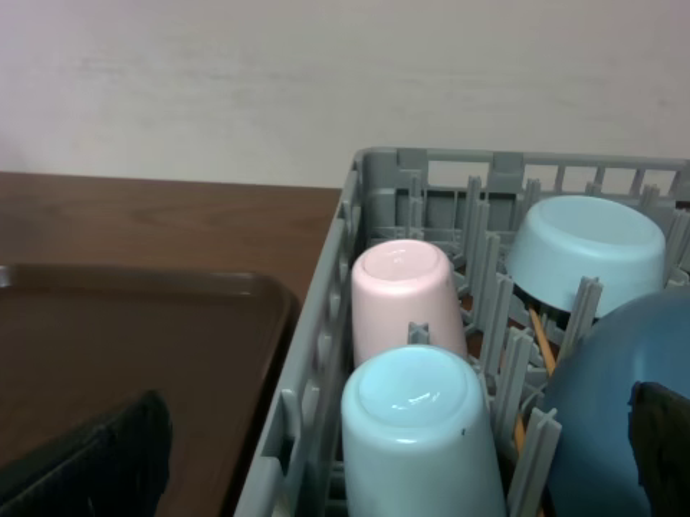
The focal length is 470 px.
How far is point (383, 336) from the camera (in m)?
0.26
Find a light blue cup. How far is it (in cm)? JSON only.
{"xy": [420, 467], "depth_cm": 16.4}
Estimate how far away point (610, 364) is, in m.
0.20
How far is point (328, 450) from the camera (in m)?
0.25
